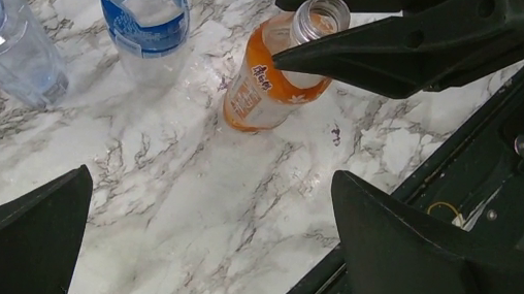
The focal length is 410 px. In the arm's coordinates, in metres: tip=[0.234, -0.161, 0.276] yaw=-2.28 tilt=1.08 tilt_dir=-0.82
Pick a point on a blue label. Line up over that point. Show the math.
Blue label: at (158, 40)
Spot straight below the gripper: (167, 198)
Gap right in the image ≈ -0.018 m
Gap up in the image ≈ 0.102 m
Image right, in the arm's axes = (cos(yaw), sin(yaw)) = (cos(-2.28), sin(-2.28)) = (-0.651, -0.759)
Image up, in the arm's axes = (-sin(yaw), cos(yaw)) = (0.759, -0.651)
Move = gap right × image right + gap up × image up = -0.018 × (-0.651, -0.759) + 0.102 × (0.759, -0.651) = (0.089, -0.053) m
New position = tip + move = (0.234, -0.161) + (0.089, -0.053) = (0.323, -0.214) m
Distance to move = √(0.089² + (-0.053)²) = 0.104 m
Lined up to begin with (within 0.02 m)? 0.104 ≥ 0.02, so no
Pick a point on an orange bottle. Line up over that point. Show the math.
Orange bottle: at (263, 94)
Spot straight below the gripper: (167, 198)
Gap right in the image ≈ 0.055 m
Gap up in the image ≈ 0.067 m
Image right, in the arm's axes = (cos(yaw), sin(yaw)) = (cos(-2.28), sin(-2.28)) = (-0.651, -0.759)
Image up, in the arm's axes = (-sin(yaw), cos(yaw)) = (0.759, -0.651)
Move = gap right × image right + gap up × image up = 0.055 × (-0.651, -0.759) + 0.067 × (0.759, -0.651) = (0.015, -0.085) m
New position = tip + move = (0.234, -0.161) + (0.015, -0.085) = (0.249, -0.246) m
Distance to move = √(0.015² + (-0.085)²) = 0.086 m
Lined up to begin with (within 0.02 m)? 0.086 ≥ 0.02, so no
